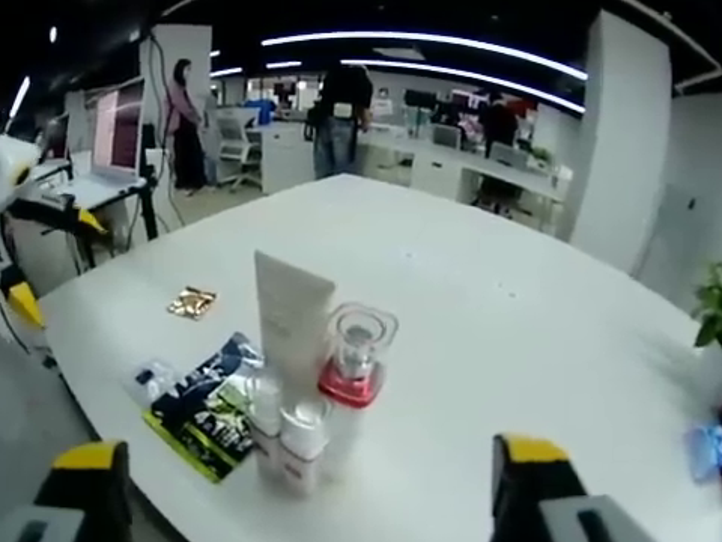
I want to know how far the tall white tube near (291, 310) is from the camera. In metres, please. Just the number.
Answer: 0.185
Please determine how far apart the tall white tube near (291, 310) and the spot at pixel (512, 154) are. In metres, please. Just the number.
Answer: 3.642
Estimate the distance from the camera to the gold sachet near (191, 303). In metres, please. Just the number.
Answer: 0.419
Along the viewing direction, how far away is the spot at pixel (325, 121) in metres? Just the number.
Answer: 2.261
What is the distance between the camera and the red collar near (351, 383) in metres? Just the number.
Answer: 0.179
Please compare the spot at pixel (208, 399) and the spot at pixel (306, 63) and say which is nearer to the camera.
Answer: spot at pixel (208, 399)
